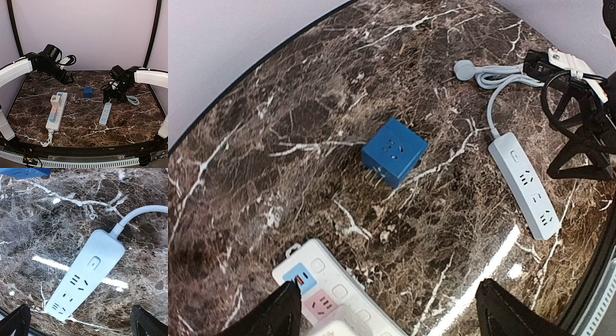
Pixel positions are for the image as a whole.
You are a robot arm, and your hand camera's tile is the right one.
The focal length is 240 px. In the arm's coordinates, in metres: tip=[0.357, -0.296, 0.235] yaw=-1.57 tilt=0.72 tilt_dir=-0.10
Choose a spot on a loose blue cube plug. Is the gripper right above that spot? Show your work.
Loose blue cube plug: at (393, 151)
Spot straight below the gripper: (376, 259)
Offset right in the picture: about 0.019 m
Offset up in the picture: about 0.128 m
Picture right, in the arm's axes = (cos(yaw), sin(yaw)) = (cos(-1.57), sin(-1.57)) = (0.001, -1.000)
Picture up, in the arm's axes = (-sin(yaw), cos(yaw)) = (1.000, 0.001)
Move = offset right * picture right + offset up * picture up = 0.019 * (0.001, -1.000) + 0.128 * (1.000, 0.001) = (0.128, -0.019) m
Target = tip + move = (0.357, -0.296) + (0.128, -0.019) = (0.485, -0.315) m
Length of the move = sqrt(0.128^2 + (-0.019)^2) = 0.129 m
Lined up (within 0.02 m)? 0.129 >= 0.02, so no
